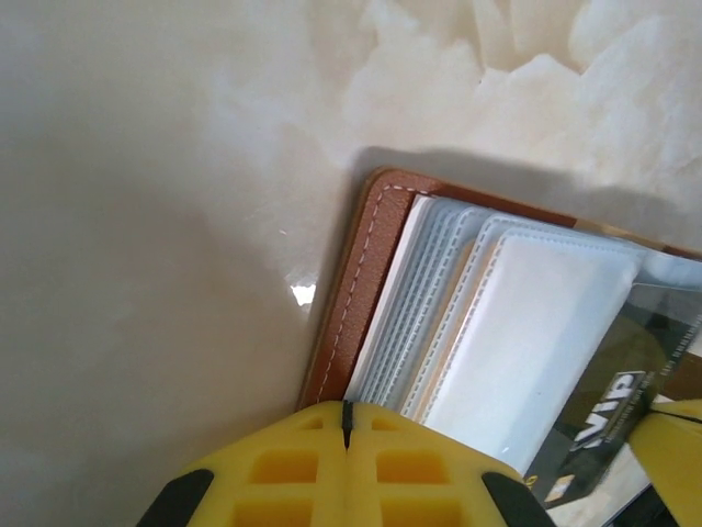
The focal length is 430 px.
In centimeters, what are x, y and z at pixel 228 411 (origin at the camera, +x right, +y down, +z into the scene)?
(-2.2, 2.7, 8.1)

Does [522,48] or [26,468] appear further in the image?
[522,48]

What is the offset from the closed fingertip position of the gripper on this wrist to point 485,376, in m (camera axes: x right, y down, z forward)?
(0.031, -0.010, 0.004)

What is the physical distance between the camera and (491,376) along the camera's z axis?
0.099m

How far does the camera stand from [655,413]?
0.144 metres

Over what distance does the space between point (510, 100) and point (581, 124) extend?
1.20 inches

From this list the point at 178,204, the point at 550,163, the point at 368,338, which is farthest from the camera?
the point at 550,163

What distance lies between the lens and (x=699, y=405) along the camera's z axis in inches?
5.70

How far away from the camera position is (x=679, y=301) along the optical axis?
124 millimetres

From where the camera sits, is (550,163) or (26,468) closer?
(26,468)

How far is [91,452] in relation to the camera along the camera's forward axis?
0.226 ft

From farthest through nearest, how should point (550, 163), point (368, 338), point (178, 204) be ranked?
1. point (550, 163)
2. point (368, 338)
3. point (178, 204)

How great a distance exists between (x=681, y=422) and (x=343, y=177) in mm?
142

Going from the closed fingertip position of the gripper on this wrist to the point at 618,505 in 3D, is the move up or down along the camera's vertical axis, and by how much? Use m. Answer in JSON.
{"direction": "down", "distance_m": 0.128}

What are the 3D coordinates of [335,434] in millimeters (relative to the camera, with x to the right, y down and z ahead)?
(-1, 29, 75)

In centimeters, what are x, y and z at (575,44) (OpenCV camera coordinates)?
(5.2, -5.0, 9.7)

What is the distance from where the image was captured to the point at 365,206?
0.245ft

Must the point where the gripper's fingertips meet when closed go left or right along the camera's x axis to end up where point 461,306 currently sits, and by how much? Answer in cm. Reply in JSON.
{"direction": "right", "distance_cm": 2.3}

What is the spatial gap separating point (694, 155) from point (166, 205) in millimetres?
179

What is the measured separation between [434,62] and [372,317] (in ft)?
0.159

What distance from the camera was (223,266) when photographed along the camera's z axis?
7.0cm

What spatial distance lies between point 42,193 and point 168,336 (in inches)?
1.08

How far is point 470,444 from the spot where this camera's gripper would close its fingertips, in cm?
3.5

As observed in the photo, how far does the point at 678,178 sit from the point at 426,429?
5.65 inches

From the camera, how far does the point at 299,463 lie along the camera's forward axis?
0.236 feet

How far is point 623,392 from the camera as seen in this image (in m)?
0.130
